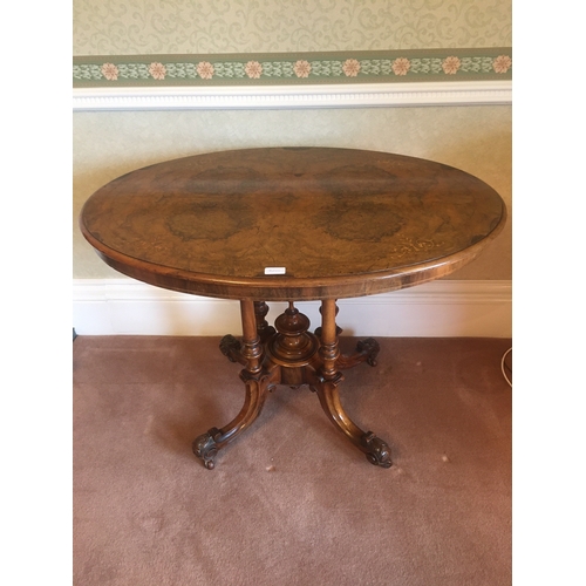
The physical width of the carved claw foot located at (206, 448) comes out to 0.07 m.
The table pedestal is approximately 0.51 m in width.
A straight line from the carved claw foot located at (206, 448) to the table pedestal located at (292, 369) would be 0.32 m long.
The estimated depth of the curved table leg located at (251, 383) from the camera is 1.87 m.
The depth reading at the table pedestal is 1.92 m.
